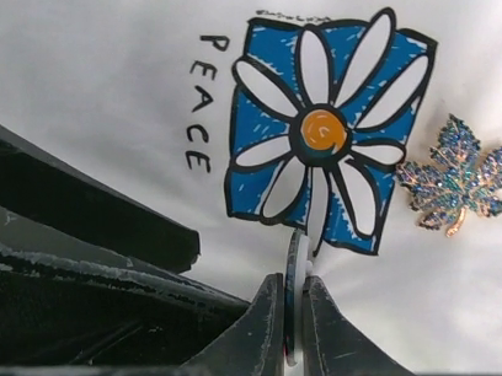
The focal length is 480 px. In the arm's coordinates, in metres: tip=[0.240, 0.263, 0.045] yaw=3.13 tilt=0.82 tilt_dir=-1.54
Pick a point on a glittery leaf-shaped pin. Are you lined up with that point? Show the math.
Glittery leaf-shaped pin: at (455, 188)
Spot straight below the gripper: (298, 277)
Gap right in the picture: about 0.056 m
Gap up in the picture: about 0.031 m
Picture right, in the arm's axes = (cos(yaw), sin(yaw)) = (cos(3.13), sin(3.13)) = (-1.000, 0.012)
Picture up, in the arm's axes = (-sin(yaw), cos(yaw)) = (-0.012, -1.000)
Move = gap right * picture right + gap up * picture up = 0.056 * (-1.000, 0.012) + 0.031 * (-0.012, -1.000) = (-0.056, -0.030) m
Target = tip + move = (0.240, 0.263) + (-0.056, -0.030) = (0.184, 0.233) m
Distance to move = sqrt((-0.056)^2 + (-0.030)^2) = 0.064 m
Lined up (within 0.02 m)? 0.064 >= 0.02, so no
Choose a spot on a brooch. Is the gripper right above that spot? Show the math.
Brooch: at (294, 253)
Spot straight below the gripper: (298, 277)
Gap right in the picture: about 0.000 m
Gap up in the picture: about 0.010 m
Picture right, in the arm's axes = (cos(yaw), sin(yaw)) = (cos(3.13), sin(3.13)) = (-1.000, 0.012)
Picture up, in the arm's axes = (-sin(yaw), cos(yaw)) = (-0.012, -1.000)
Move = gap right * picture right + gap up * picture up = 0.000 * (-1.000, 0.012) + 0.010 * (-0.012, -1.000) = (0.000, -0.010) m
Target = tip + move = (0.240, 0.263) + (0.000, -0.010) = (0.240, 0.253) m
Distance to move = sqrt(0.000^2 + (-0.010)^2) = 0.010 m
Lined up (within 0.02 m)? 0.010 < 0.02, so yes
